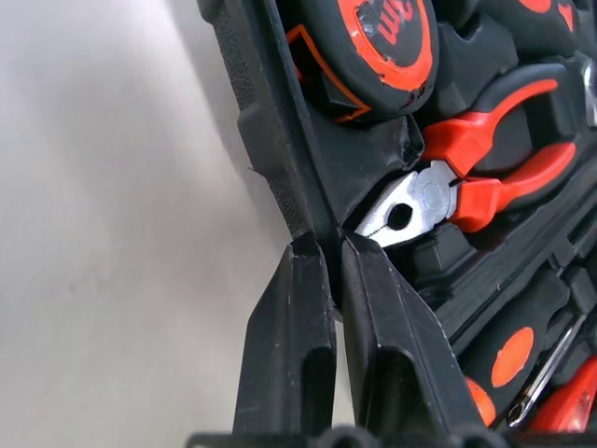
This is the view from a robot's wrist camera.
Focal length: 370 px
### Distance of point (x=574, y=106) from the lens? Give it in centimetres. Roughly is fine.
15cm

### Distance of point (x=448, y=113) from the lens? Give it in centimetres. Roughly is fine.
12cm

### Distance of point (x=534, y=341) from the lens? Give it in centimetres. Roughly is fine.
15cm

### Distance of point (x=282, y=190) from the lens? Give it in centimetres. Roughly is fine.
10cm

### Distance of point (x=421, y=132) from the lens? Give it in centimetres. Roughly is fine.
12cm

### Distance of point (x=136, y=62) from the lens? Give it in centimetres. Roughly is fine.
10cm

